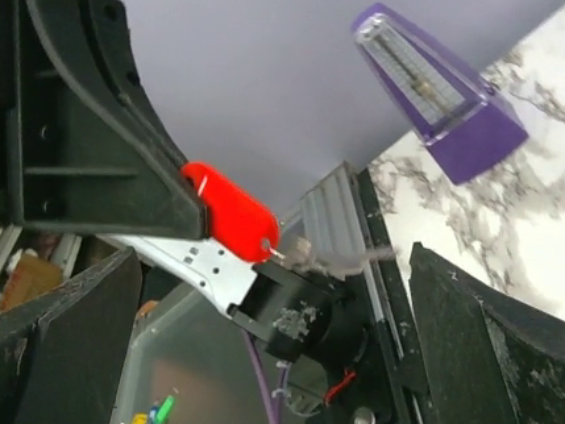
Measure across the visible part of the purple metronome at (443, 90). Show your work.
Real size ≈ 19.9 cm
Endpoints: (385, 6), (494, 164)
Size in pixels = √((494 − 385)² + (164 − 6)²) = 192 px
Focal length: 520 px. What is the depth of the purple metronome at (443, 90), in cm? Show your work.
Distance = focal length × real size / size in pixels = 520 × 19.9 / 192 = 53.9 cm
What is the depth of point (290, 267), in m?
0.493
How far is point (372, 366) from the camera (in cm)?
51.7
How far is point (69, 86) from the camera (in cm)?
19.7
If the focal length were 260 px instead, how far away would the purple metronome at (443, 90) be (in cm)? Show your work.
Distance = focal length × real size / size in pixels = 260 × 19.9 / 192 = 26.9 cm
